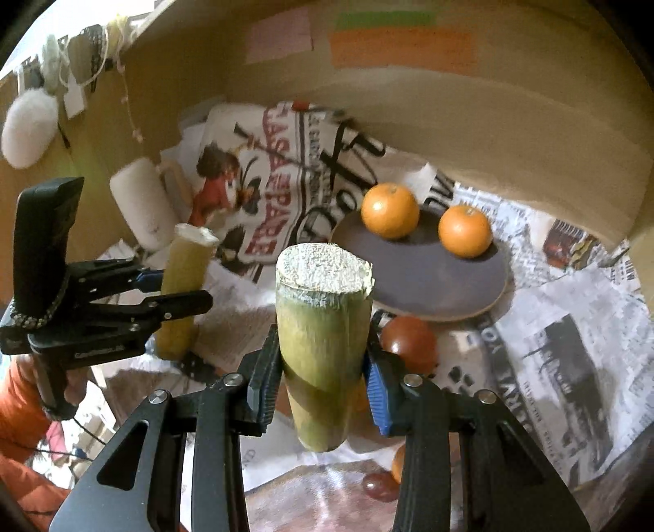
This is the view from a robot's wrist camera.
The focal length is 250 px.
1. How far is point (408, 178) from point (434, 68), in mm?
166 mm
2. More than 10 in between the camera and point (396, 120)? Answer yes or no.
yes
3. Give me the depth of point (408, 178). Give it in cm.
31.5 cm
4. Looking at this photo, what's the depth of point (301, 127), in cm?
27.6 cm
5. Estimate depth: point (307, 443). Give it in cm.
11.7 cm
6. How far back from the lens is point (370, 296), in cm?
8.2 cm
